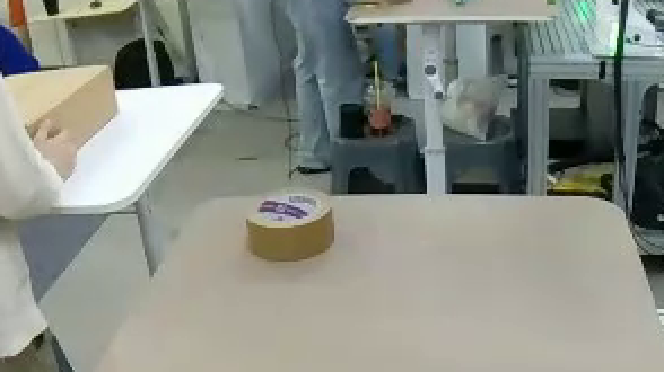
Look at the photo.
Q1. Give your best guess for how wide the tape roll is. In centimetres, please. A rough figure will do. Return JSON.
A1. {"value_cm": 11}

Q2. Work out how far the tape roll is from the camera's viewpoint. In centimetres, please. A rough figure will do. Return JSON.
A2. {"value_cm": 97}

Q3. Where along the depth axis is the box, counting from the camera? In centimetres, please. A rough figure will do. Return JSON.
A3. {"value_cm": 136}

